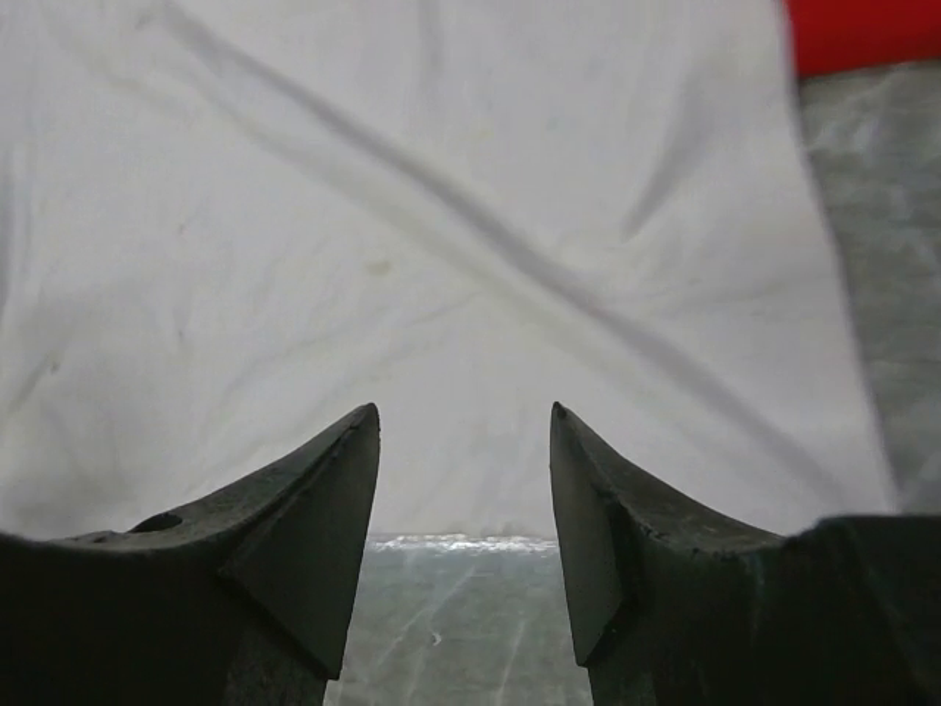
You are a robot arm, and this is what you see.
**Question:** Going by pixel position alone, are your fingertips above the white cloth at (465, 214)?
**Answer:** no

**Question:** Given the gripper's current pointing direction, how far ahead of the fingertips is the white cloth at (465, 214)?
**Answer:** approx. 0.20 m

